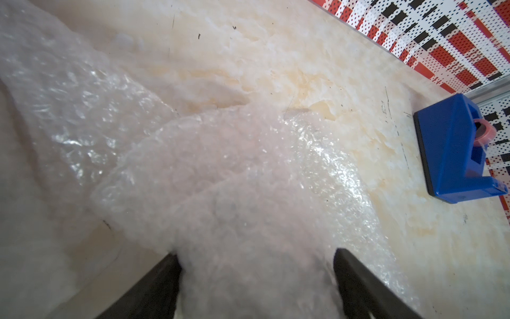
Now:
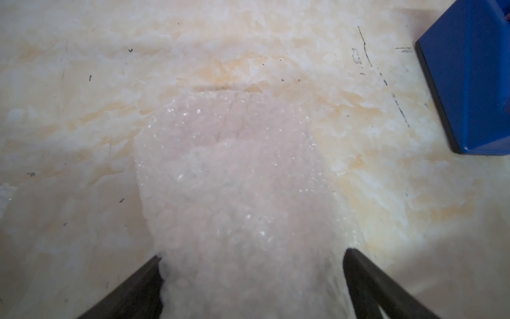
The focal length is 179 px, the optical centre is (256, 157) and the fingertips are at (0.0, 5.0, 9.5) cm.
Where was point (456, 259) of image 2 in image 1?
[428, 263]
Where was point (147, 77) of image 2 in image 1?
[247, 58]
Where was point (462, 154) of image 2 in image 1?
[432, 196]
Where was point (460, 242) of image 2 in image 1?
[429, 253]
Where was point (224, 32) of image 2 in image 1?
[305, 48]
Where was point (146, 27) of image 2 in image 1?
[247, 13]
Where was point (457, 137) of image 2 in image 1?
[433, 184]
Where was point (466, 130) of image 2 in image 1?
[440, 181]
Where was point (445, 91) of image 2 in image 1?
[430, 152]
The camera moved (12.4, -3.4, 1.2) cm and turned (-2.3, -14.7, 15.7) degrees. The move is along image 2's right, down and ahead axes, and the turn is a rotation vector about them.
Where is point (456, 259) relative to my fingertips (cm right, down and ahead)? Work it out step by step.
Same point in image 1: (428, 263)
Lens distortion: small
Corrected for the turn = (428, 263) rotated by (2.3, 14.7, -15.7) degrees = (578, 217)
Disparity in x = 578 - 456 = 122 px
Pixels from centre = 578 - 256 = 322 px
Depth = (focal length × move right - pixels from centre × move ahead) / disparity = (179 × 12.4 - 322 × 1.2) / 122 = (2219.6 - 386.4) / 122 = 1833.2 / 122 = 15.0 cm
Right of the camera ≈ 16.9 cm
Down from the camera ≈ 8.0 cm
From the fingertips = (right, down, depth) - fingertips = (16.9, 8.0, 15.0) - (0.0, 5.0, 9.5) = (16.9, 3.0, 5.5) cm
Would the fingertips close on that exact spot? no
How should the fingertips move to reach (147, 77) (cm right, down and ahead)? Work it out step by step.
Same point in image 1: (247, 58)
Lens distortion: small
Corrected for the turn = (247, 58) rotated by (2.3, 14.7, -15.7) degrees = (265, 48)
Disparity in x = 265 - 147 = 118 px
Pixels from centre = 265 - 256 = 9 px
Depth = (focal length × move right - pixels from centre × move ahead) / disparity = (179 × 12.4 - 9 × 1.2) / 118 = (2219.6 - 10.8) / 118 = 2208.8 / 118 = 18.7 cm
Right of the camera ≈ -11.5 cm
Down from the camera ≈ -7.9 cm
From the fingertips = (right, down, depth) - fingertips = (-11.5, -7.9, 18.7) - (0.0, 5.0, 9.5) = (-11.5, -12.9, 9.2) cm
Would the fingertips close on that exact spot? no
